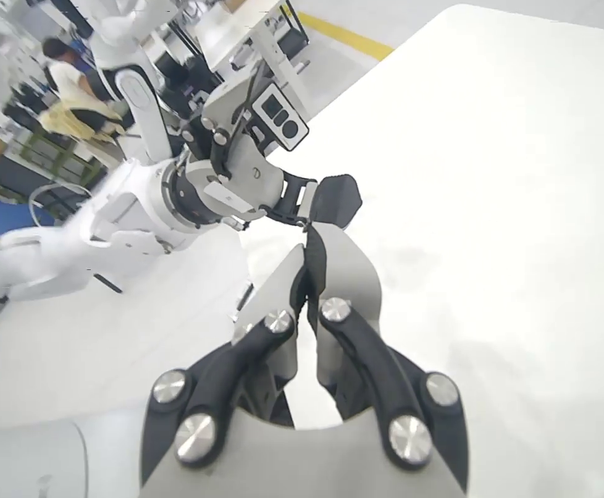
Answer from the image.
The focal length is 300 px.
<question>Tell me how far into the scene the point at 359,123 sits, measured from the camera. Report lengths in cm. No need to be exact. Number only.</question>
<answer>50</answer>
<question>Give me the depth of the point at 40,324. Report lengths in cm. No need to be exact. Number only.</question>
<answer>289</answer>
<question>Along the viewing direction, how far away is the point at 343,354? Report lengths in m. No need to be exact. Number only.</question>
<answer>0.08</answer>
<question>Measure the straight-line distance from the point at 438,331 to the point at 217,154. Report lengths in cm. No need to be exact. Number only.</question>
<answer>27</answer>
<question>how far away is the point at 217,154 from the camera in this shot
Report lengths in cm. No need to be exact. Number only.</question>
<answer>19</answer>
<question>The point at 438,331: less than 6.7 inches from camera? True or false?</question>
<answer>false</answer>
